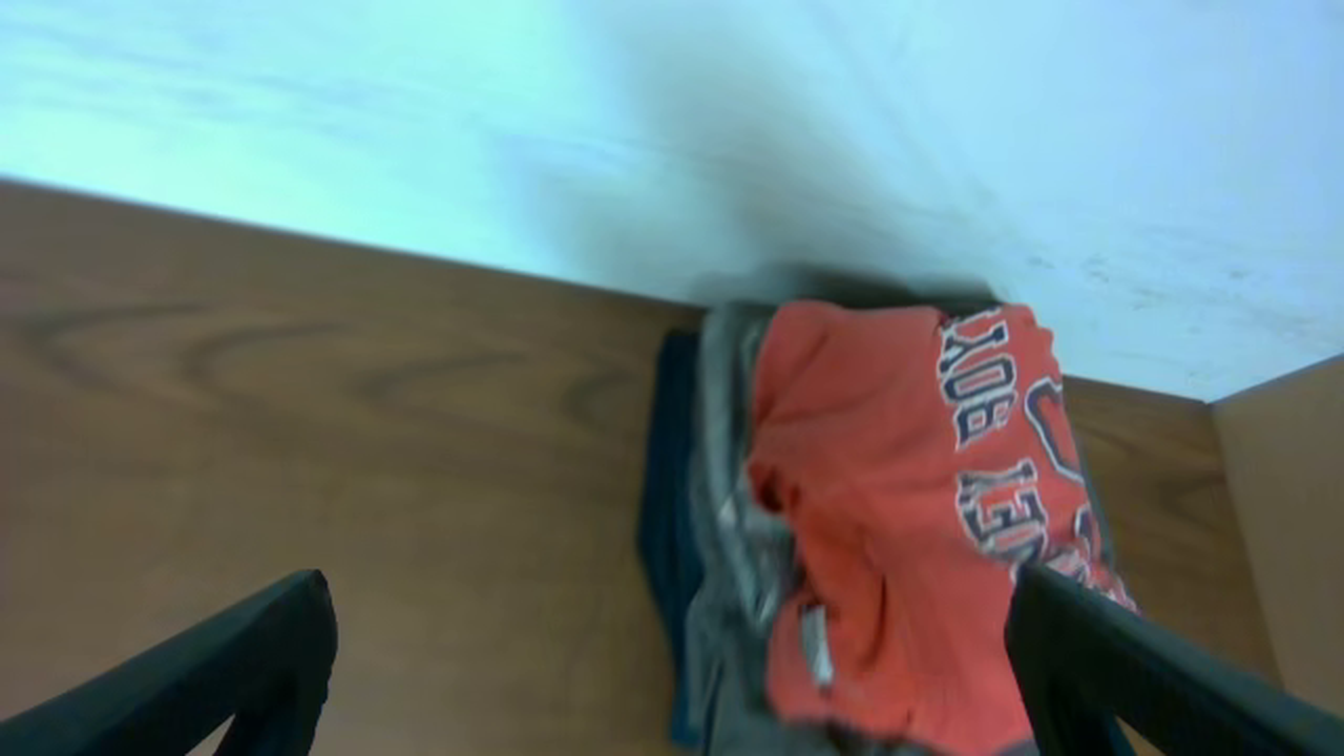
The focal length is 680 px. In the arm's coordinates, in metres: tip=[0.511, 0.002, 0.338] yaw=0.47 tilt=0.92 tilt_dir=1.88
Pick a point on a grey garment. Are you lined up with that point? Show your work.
Grey garment: at (752, 536)
Going straight down, the gripper lands at: (546, 696)
Error right in the image ≈ 0.103 m
Error up in the image ≈ 0.081 m
Image right, in the arm's axes = (cos(yaw), sin(yaw)) = (cos(0.47), sin(0.47)) = (0.892, 0.453)
Image up, in the arm's axes = (-sin(yaw), cos(yaw)) = (-0.453, 0.892)
Move = error right * image right + error up * image up = 0.103 * (0.892, 0.453) + 0.081 * (-0.453, 0.892) = (0.055, 0.119) m
Goal = tip + move = (0.511, 0.002) + (0.055, 0.119) = (0.566, 0.121) m
Distance to move = sqrt(0.055^2 + 0.119^2) = 0.131 m
Lined up (within 0.02 m)? 0.131 >= 0.02, so no
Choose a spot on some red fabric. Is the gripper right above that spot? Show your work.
Red fabric: at (870, 376)
Going straight down, the gripper lands at: (546, 696)
Error right in the image ≈ 0.147 m
Error up in the image ≈ 0.151 m
Image right, in the arm's axes = (cos(yaw), sin(yaw)) = (cos(0.47), sin(0.47)) = (0.892, 0.453)
Image up, in the arm's axes = (-sin(yaw), cos(yaw)) = (-0.453, 0.892)
Move = error right * image right + error up * image up = 0.147 * (0.892, 0.453) + 0.151 * (-0.453, 0.892) = (0.063, 0.201) m
Goal = tip + move = (0.511, 0.002) + (0.063, 0.201) = (0.574, 0.203) m
Distance to move = sqrt(0.063^2 + 0.201^2) = 0.211 m
Lined up (within 0.02 m)? 0.211 >= 0.02, so no
